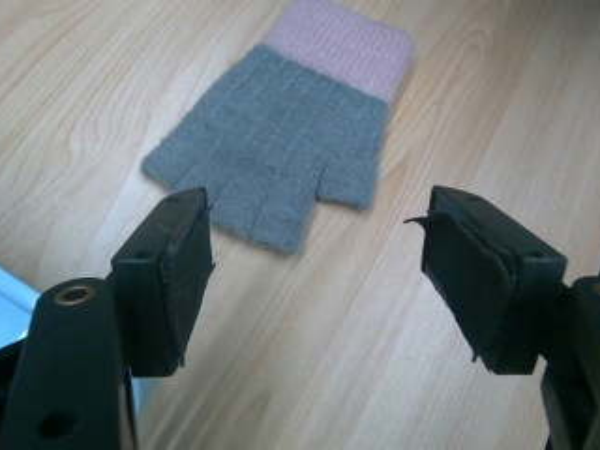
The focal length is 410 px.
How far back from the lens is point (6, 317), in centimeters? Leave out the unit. 18
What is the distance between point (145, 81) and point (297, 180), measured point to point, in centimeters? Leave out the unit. 11
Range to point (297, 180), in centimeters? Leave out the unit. 21
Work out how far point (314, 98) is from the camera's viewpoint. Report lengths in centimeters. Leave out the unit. 23
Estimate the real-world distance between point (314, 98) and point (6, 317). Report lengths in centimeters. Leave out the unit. 19
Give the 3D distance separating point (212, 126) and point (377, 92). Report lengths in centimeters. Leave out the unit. 9
